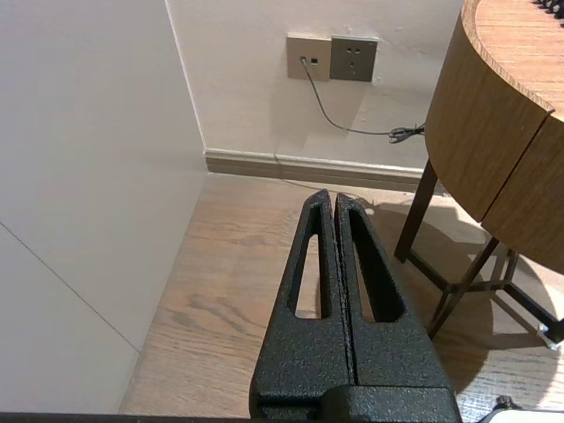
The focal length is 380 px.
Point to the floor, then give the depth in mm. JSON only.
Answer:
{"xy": [230, 282], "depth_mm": 842}

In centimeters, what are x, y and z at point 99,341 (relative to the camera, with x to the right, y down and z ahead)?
(-28.7, 20.7, 62.3)

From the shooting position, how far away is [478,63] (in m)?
0.35

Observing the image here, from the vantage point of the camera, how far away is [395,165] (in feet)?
3.06

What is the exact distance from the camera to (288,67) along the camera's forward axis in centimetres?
77.0

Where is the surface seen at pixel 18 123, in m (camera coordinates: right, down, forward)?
(-0.284, -0.096, 0.434)

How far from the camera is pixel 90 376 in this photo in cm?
60.6

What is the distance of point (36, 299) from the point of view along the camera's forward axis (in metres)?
0.48

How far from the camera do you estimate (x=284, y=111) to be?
865 millimetres

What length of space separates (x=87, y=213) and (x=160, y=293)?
0.996ft

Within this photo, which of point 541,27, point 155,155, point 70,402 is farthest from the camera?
point 155,155

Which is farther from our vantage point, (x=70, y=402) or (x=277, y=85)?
(x=277, y=85)

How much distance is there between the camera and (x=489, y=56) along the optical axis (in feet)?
1.13

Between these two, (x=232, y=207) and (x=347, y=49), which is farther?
(x=232, y=207)

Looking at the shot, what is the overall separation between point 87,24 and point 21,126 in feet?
0.58

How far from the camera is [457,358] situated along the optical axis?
2.361ft

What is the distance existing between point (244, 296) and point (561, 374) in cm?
63.0

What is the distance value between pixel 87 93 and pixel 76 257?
0.23 meters
